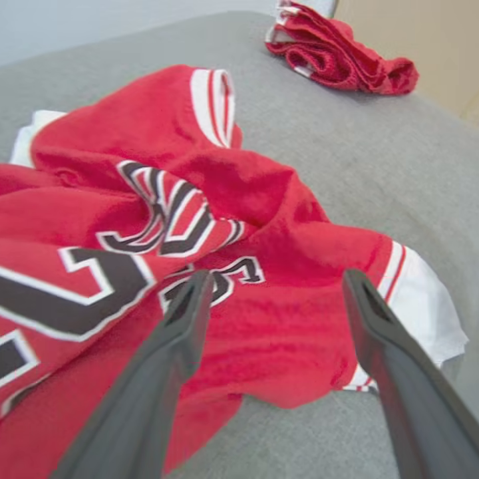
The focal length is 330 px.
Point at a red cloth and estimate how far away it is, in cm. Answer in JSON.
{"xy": [310, 38], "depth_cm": 36.3}
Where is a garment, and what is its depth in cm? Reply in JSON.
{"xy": [8, 297], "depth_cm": 12.2}
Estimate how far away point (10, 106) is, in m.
0.252
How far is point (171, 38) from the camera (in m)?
0.386
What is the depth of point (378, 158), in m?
0.316
